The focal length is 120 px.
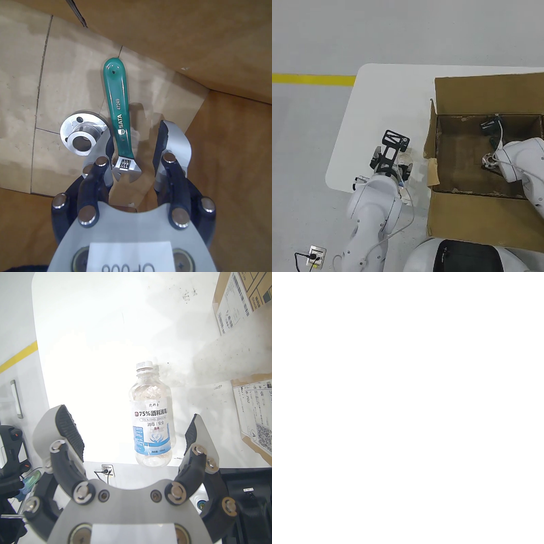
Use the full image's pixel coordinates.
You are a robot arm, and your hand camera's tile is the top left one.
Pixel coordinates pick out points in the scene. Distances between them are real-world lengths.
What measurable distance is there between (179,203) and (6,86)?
0.175 meters

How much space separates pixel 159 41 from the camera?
2.58 inches

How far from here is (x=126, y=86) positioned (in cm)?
11.9

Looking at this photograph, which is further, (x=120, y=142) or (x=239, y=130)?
(x=120, y=142)

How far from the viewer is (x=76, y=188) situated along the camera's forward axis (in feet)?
0.256

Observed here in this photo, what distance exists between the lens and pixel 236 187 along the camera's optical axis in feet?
0.303

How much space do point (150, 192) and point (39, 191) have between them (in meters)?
0.166

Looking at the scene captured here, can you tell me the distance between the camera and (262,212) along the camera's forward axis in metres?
0.072

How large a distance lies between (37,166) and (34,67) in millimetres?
118

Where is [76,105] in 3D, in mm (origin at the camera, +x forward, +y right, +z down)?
(129, -64, -32)

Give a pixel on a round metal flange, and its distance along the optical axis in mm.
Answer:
[80, 136], 132 mm

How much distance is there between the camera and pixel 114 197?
20.7 centimetres

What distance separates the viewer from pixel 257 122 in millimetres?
87

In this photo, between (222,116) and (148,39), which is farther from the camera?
(222,116)

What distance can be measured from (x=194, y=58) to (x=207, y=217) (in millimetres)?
88

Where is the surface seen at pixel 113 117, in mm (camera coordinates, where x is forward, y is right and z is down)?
(131, -24, -19)

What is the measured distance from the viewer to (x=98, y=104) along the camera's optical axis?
5.19 inches

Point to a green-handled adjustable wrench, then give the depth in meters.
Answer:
(117,102), 0.124 meters

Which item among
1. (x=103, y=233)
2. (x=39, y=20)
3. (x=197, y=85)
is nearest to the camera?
(x=103, y=233)
